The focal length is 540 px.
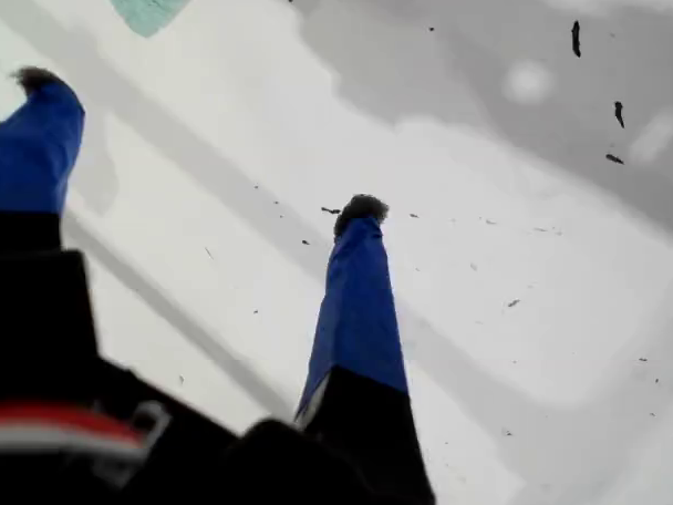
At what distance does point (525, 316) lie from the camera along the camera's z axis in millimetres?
240

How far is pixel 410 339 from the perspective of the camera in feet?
0.927

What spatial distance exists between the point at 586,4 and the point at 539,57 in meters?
0.020

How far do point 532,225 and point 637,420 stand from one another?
106 millimetres

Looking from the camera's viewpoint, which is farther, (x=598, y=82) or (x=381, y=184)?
(x=381, y=184)

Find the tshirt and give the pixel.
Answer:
(148, 3)

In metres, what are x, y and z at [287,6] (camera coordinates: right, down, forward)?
(-0.020, -0.099, 0.219)

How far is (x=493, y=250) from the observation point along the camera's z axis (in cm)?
22.9

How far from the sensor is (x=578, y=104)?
0.182m

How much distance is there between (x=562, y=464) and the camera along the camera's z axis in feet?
0.909

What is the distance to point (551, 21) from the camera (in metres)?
0.173

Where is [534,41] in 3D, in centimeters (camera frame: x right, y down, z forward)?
(6.4, -6.9, 17.8)

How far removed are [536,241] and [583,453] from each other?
0.396ft

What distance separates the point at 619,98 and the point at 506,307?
0.330 feet

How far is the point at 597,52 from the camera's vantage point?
0.560ft

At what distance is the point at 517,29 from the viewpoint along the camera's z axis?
0.588 feet
